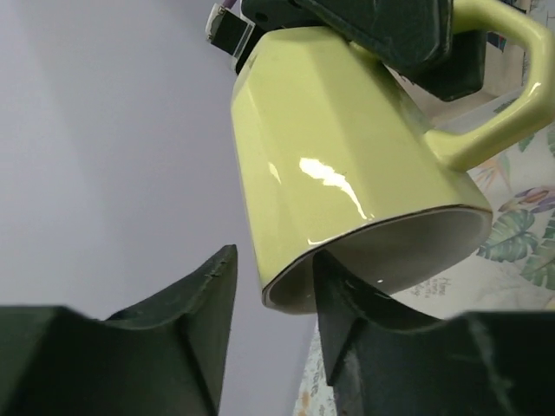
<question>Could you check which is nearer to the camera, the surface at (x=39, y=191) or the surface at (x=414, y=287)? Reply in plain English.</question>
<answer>The surface at (x=414, y=287) is nearer the lens.</answer>
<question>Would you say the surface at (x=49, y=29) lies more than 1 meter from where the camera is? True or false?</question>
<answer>False</answer>
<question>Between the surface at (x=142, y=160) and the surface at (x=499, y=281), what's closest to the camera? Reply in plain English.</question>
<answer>Pretty sure it's the surface at (x=499, y=281).</answer>
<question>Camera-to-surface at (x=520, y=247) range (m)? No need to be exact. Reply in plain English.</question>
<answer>Roughly 0.34 meters from the viewpoint.</answer>
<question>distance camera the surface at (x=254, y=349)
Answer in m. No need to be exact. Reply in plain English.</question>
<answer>That's 0.66 meters.</answer>
